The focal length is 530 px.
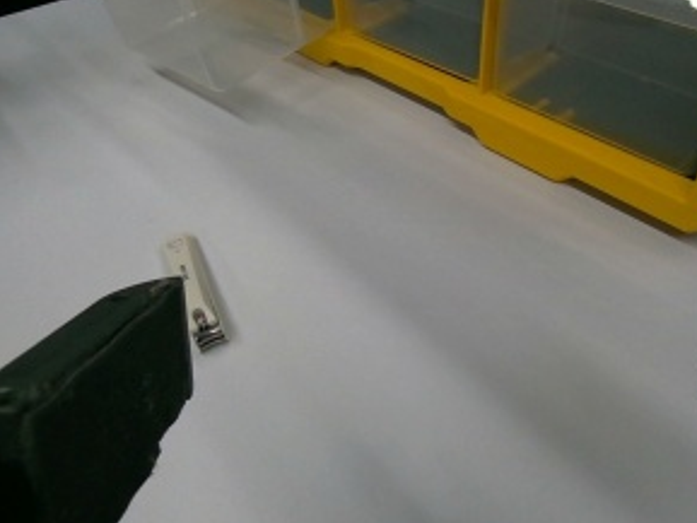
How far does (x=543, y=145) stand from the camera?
25.5 cm

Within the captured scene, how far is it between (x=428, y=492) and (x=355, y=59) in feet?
0.883

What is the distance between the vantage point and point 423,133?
0.996 ft

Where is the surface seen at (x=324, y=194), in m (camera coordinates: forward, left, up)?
(0.277, 0.012, 0.035)

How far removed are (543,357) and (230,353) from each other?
0.407 ft

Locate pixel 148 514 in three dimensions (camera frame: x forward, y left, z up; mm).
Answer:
(178, 65, -83)

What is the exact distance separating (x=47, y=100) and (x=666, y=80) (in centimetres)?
38.1

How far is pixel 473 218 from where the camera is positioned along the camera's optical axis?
0.252 meters

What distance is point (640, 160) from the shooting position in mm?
230

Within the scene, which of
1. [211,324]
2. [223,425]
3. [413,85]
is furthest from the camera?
[413,85]

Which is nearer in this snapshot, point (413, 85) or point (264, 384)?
point (264, 384)

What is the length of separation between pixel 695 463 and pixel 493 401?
6.8 centimetres

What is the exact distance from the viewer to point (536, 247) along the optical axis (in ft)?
0.770

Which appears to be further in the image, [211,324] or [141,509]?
[211,324]

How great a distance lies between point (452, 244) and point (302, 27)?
7.27 inches

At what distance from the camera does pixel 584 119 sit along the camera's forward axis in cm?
24.5

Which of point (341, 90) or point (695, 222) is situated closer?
point (695, 222)

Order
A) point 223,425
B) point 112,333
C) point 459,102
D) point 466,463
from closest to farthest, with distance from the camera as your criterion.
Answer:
1. point 112,333
2. point 466,463
3. point 223,425
4. point 459,102

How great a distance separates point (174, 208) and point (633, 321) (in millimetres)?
226

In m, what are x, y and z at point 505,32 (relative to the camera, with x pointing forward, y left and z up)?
(0.254, -0.079, 0.115)

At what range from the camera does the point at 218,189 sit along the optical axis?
28.8 centimetres

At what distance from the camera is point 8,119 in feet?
1.190

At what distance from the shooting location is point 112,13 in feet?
1.166
